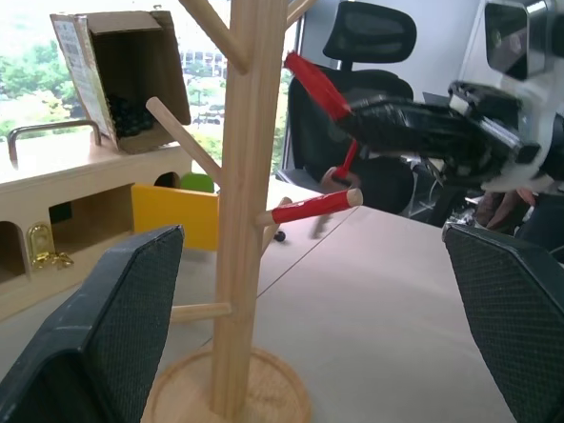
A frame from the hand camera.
So is the point at x=262, y=379 further from the camera than 130 millimetres, would you say? Yes or no?
Yes
What's the z-distance of the point at x=279, y=285 from the camera? (Unit: mm) Digits only.
451
What's the depth to the point at x=481, y=310? (Unit: mm) Digits only.
83
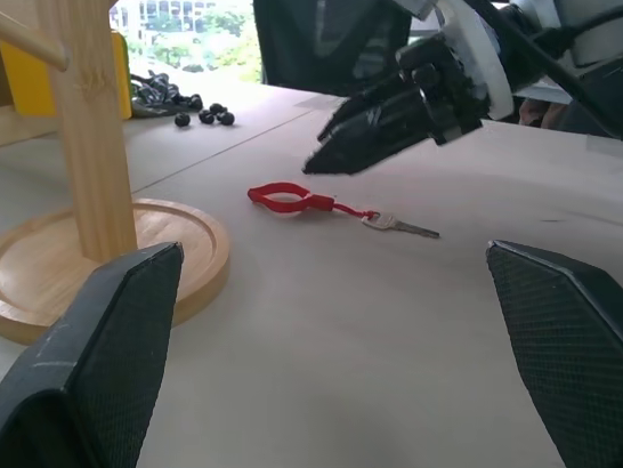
So is the point at x=413, y=102 further from the camera than 400 millimetres, would you say? Yes or no?
No
What's the z-distance of the point at x=80, y=94 from the camera? (Unit: mm) Digits only.
179
What's the depth to the point at x=268, y=46? (Unit: mm) Digits only.
1213
